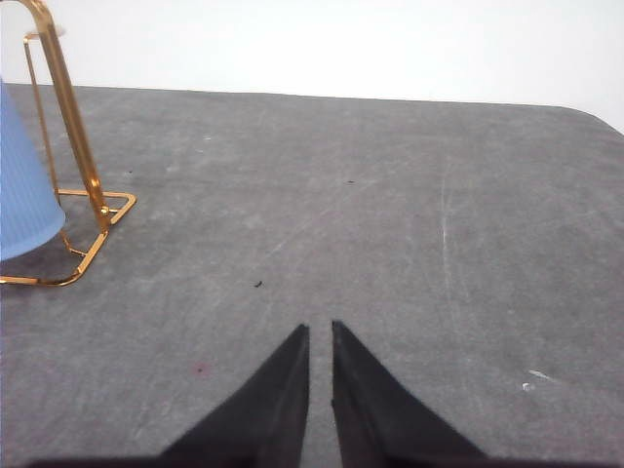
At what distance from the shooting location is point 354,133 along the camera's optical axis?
56.5cm

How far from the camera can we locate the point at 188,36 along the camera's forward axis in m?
0.648

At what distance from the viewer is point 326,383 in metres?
0.245

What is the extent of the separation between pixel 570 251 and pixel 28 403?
38.7 centimetres

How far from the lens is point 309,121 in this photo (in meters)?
0.593

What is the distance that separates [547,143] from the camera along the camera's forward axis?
0.559 m

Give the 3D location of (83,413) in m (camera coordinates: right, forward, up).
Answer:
(-0.120, 0.223, -0.091)

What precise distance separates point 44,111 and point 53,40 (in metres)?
0.365

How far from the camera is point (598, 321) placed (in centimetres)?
29.5

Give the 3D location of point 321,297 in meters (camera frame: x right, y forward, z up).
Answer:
(0.001, 0.303, -0.045)

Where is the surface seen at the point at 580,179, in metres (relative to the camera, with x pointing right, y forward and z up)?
(0.279, 0.476, 0.057)

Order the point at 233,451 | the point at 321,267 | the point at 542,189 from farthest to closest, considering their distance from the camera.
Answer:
1. the point at 542,189
2. the point at 321,267
3. the point at 233,451

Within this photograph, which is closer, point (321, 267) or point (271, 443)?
point (271, 443)

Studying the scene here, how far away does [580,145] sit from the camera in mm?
557

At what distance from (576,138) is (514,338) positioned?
0.411m

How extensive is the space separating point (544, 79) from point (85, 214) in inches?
25.37

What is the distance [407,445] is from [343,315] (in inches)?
8.74

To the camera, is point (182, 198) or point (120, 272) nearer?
point (120, 272)

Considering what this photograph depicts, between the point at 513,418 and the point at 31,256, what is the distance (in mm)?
337

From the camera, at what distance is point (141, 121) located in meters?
0.567

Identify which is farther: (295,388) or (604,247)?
(604,247)

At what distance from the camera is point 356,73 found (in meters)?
0.669

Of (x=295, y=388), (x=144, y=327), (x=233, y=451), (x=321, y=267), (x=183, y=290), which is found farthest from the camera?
(x=321, y=267)
